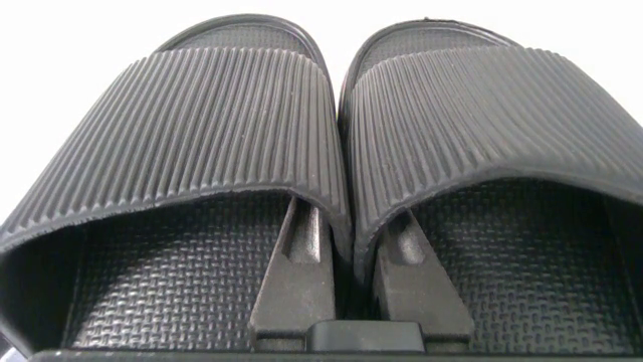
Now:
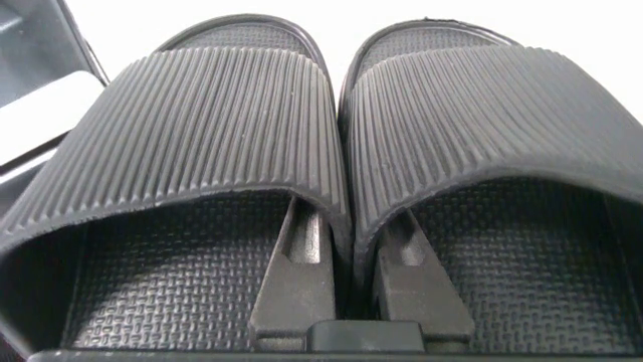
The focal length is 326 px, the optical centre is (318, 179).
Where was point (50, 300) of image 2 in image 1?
on the gripper
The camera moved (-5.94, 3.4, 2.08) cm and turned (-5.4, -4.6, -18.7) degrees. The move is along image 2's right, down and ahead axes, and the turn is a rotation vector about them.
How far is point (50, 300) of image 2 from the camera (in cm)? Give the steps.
Match in image 1: it moves with the camera, so can't triangulate
Depth ≈ 8.4 cm
